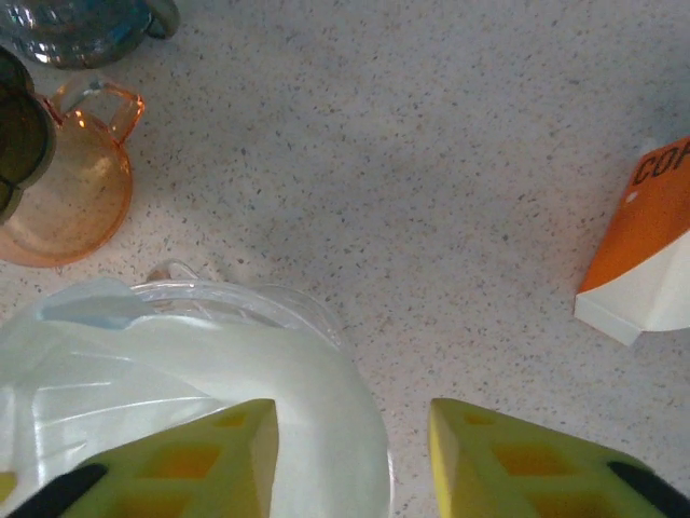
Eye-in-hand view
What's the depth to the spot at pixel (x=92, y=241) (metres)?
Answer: Around 0.265 metres.
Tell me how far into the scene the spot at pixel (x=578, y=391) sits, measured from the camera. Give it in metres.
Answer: Around 0.288 metres.
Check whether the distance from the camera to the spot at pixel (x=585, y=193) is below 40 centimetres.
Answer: Yes.
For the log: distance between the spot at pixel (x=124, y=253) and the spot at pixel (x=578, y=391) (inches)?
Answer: Around 12.6 inches.
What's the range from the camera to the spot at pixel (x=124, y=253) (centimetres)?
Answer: Around 27.6 centimetres.
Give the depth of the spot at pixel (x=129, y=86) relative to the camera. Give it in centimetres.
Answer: Around 28.4 centimetres.
